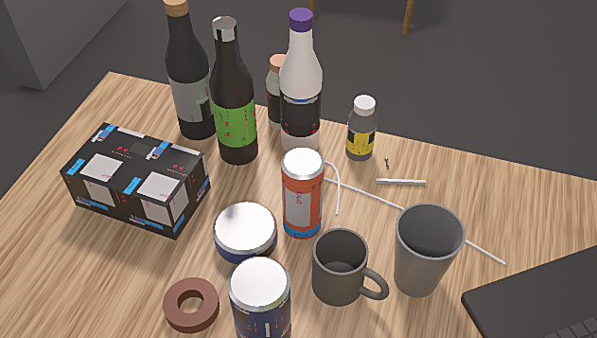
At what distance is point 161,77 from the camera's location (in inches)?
80.76

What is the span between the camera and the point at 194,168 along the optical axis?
756 millimetres

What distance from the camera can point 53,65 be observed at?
6.609ft

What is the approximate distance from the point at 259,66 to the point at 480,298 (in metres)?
1.545

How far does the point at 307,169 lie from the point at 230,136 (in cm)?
18.2

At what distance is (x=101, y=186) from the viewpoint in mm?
736

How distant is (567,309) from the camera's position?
68.5 centimetres

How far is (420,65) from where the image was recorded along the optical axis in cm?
210.3

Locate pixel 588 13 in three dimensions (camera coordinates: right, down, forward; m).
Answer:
(1.219, -0.652, 2.339)

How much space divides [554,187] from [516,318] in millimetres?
247

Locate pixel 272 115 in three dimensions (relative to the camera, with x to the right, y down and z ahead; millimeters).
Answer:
(-40, -83, 890)

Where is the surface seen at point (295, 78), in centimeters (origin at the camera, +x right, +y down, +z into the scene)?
(-0.4, -12.2, 76.3)

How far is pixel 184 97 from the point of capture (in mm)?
827

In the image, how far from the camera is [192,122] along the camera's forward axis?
863 mm

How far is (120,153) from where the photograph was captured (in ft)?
2.530
